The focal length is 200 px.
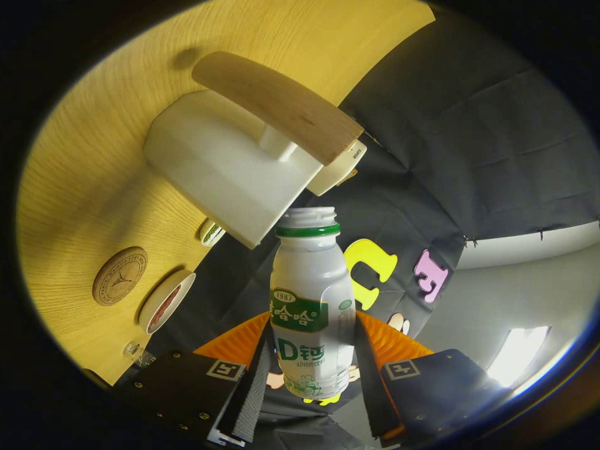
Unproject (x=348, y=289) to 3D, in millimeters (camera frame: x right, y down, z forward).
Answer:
(27, 42, 110)

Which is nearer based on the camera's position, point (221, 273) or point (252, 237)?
point (252, 237)

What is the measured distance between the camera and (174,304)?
1.325 feet

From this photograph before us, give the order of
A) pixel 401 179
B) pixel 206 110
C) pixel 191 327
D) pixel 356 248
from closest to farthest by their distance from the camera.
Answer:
1. pixel 206 110
2. pixel 191 327
3. pixel 356 248
4. pixel 401 179

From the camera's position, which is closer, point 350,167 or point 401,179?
point 350,167

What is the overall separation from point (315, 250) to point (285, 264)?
0.059ft

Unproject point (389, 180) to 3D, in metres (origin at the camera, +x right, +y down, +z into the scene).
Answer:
(0.509, -0.302, 1.081)

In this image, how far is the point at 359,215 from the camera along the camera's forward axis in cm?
97.7

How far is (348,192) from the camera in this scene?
38.68 inches

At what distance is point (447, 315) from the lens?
4.663 ft

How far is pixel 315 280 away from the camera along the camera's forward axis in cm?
10.1

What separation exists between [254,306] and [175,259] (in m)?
0.50

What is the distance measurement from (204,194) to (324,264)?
0.256 ft

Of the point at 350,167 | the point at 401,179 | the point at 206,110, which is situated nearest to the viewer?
the point at 206,110

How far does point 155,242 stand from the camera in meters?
0.22

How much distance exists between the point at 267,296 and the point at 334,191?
619 millimetres

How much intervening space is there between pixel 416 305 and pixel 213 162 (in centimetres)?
131.4

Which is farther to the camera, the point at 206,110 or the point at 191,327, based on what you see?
the point at 191,327

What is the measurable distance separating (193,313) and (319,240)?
2.613 feet

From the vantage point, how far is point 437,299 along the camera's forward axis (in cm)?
107.0

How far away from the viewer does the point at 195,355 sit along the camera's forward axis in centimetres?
6.7

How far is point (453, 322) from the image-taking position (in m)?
1.31

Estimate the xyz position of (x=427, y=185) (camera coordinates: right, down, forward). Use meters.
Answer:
(0.817, -0.306, 1.118)
